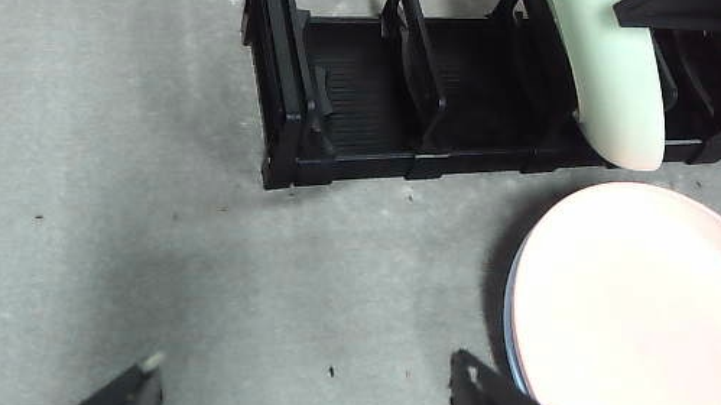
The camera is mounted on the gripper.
Left or right of the gripper: the shallow round pink plastic plate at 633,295? Answer: Right.
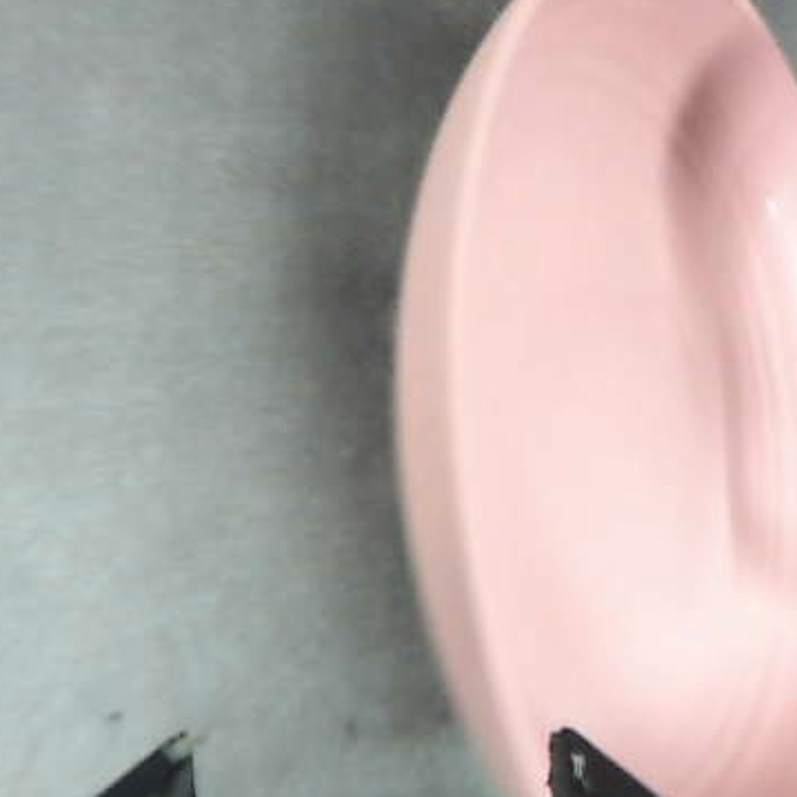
Left or right of the gripper: the pink plate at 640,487? Answer: Right.
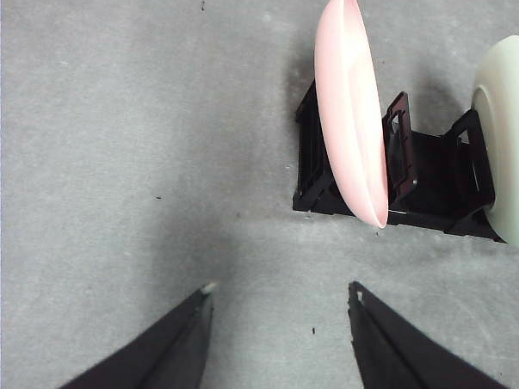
Left or right of the gripper: the pink plate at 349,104? Answer: Right.
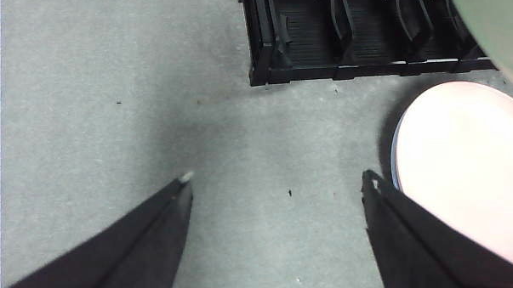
Left or right of the gripper: the rack at 333,31? Answer: Right.
